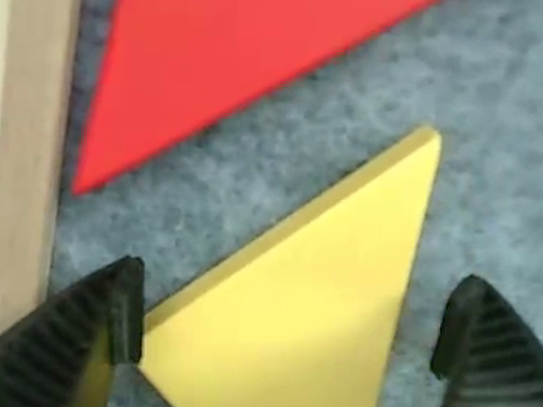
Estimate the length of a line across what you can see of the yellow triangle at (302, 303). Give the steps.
True span: about 3.6 cm
Edge pixels: (201, 278), (395, 327)
Apparent span = sqrt((395 - 201)^2 + (327 - 278)^2) = 200 px
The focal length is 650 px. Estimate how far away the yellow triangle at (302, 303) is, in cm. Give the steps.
Distance from the camera = focal length * true span / apparent span = 650 * 3.6 / 200 = 11.7 cm
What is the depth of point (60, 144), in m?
0.116
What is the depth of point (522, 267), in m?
0.124
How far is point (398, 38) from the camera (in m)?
0.115
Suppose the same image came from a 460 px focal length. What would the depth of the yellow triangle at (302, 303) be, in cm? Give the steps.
Distance from the camera = focal length * true span / apparent span = 460 * 3.6 / 200 = 8.3 cm
